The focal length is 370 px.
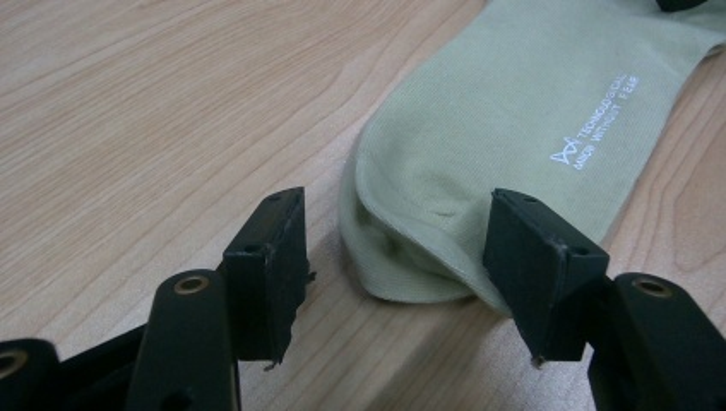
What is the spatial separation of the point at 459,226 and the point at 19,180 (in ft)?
0.474

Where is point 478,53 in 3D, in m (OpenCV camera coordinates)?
(0.038, -0.050, 0.122)

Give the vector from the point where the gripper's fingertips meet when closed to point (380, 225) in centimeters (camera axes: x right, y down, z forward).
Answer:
(-0.5, -0.3, -2.2)

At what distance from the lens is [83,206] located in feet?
0.393

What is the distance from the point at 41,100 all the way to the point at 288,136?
0.099m

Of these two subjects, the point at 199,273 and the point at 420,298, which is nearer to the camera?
the point at 199,273

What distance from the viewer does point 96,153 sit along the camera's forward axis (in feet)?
0.425

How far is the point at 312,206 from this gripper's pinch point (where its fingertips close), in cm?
2.7

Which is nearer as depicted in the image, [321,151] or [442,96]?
[442,96]

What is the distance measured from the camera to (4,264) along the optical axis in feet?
0.363

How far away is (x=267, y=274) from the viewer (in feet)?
0.223

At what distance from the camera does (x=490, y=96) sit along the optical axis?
0.114 metres

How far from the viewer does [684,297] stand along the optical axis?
6.1cm

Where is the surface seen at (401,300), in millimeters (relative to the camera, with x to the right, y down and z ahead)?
(10, 25, 97)

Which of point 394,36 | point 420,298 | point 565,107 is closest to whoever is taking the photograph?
point 420,298

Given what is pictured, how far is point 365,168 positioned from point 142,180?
0.080 m

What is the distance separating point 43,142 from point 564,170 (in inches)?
6.86

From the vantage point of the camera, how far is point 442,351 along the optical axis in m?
0.098

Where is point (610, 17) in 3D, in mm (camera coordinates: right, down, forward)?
(100, -76, 148)

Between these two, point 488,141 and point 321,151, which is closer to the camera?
point 488,141

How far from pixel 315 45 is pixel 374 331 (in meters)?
0.116

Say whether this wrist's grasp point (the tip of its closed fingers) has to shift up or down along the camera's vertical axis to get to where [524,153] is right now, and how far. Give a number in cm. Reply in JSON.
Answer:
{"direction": "up", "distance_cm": 2.2}

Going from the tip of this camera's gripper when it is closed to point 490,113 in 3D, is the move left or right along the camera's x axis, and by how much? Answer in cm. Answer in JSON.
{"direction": "right", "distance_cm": 2.8}

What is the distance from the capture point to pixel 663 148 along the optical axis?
0.128 metres

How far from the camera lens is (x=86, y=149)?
0.131m

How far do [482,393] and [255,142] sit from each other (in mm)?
104

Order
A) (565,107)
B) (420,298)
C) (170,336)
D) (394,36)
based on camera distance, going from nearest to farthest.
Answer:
(170,336) < (420,298) < (565,107) < (394,36)
